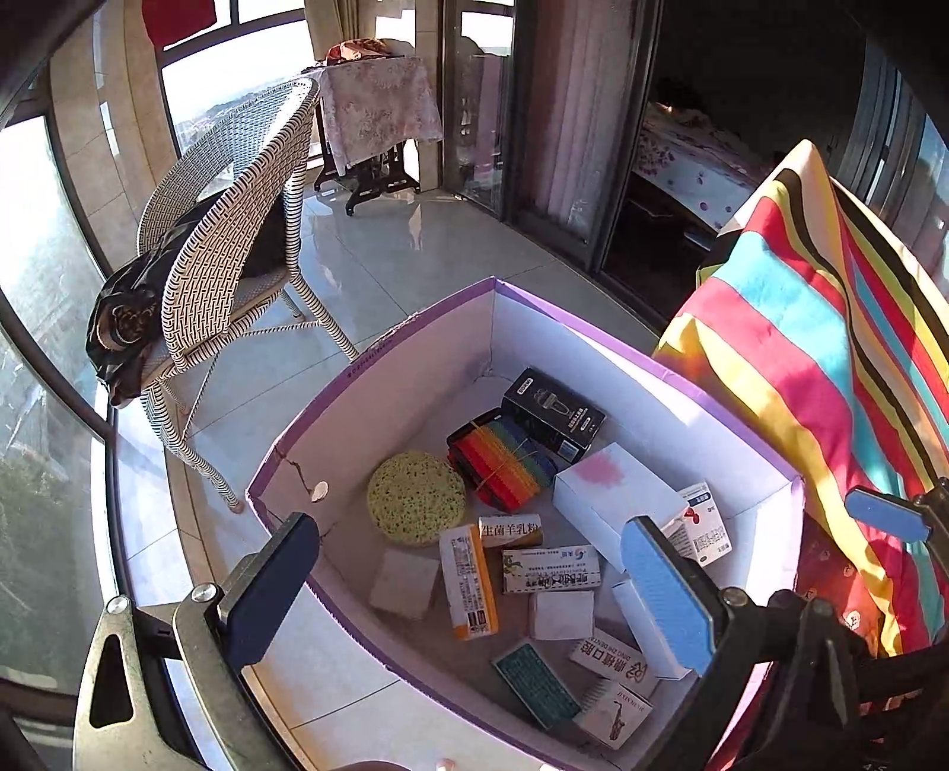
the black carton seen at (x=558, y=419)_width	5.2 centimeters
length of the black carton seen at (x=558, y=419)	8.2 centimeters
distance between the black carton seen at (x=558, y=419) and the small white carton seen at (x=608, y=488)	7.0 centimeters
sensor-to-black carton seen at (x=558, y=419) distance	29.4 centimeters
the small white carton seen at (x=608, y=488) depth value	25.8 centimeters
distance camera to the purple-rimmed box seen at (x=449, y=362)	29.6 centimeters
